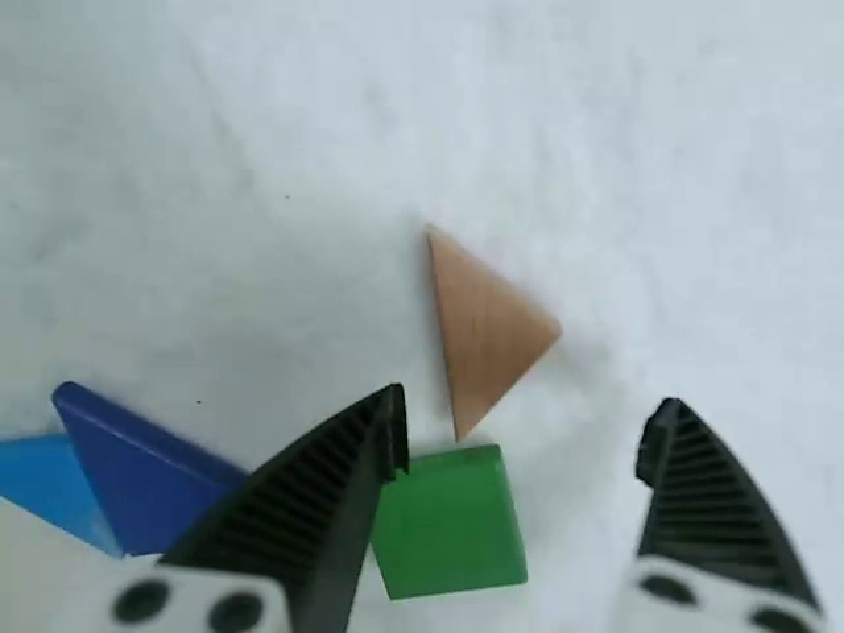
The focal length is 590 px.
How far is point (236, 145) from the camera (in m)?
0.116
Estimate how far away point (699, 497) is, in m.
0.091
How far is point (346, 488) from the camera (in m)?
0.098
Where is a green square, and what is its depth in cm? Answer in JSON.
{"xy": [449, 521], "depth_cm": 13.9}
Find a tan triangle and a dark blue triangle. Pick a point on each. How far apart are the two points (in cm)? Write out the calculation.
Tan triangle: at (487, 331), depth ≈ 12.4 cm
Dark blue triangle: at (139, 482), depth ≈ 13.8 cm
Gap in the image plane ≈ 8.7 cm
Depth gap = 13.8 − 12.4 = 1.4 cm
Total distance = √(gap in the image plane² + depth gap²) = √(8.7² + 1.4²) = 8.8 cm
